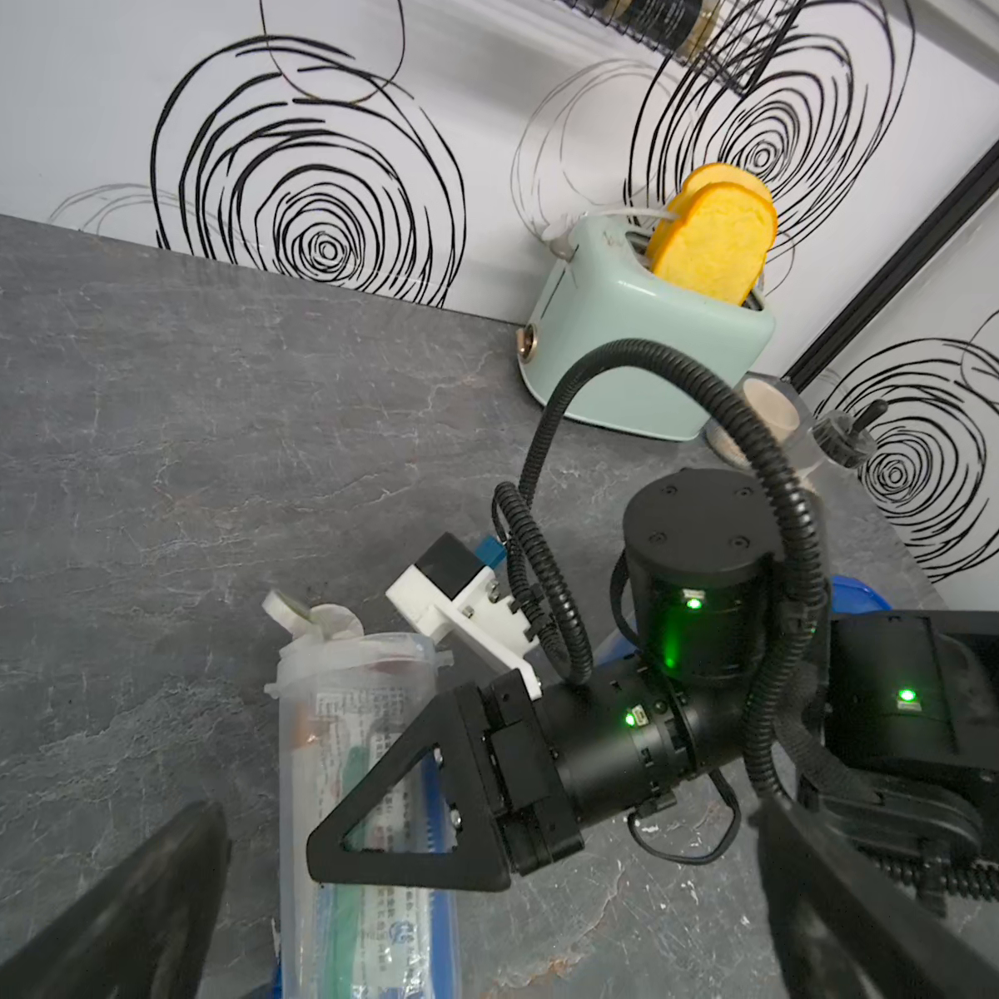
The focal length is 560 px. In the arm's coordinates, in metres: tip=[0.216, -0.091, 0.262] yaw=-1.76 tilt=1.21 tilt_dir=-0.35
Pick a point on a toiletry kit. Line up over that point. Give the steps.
Toiletry kit: at (371, 926)
Spot straight below the gripper: (323, 929)
Gap right in the picture ~ 0.016 m
Gap up in the picture ~ 0.001 m
Picture right, in the arm's axes = (cos(yaw), sin(yaw)) = (cos(-1.76), sin(-1.76)) = (-0.188, -0.982)
Picture up, in the arm's axes = (-sin(yaw), cos(yaw)) = (0.982, -0.188)
Move = gap right * picture right + gap up * picture up = 0.016 * (-0.188, -0.982) + 0.001 * (0.982, -0.188) = (-0.002, -0.016) m
Goal = tip + move = (0.216, -0.091) + (-0.002, -0.016) = (0.214, -0.107) m
Distance to move = sqrt((-0.002)**2 + (-0.016)**2) = 0.016 m
Lined up before moving (within 0.02 m)? 0.016 < 0.02, so yes
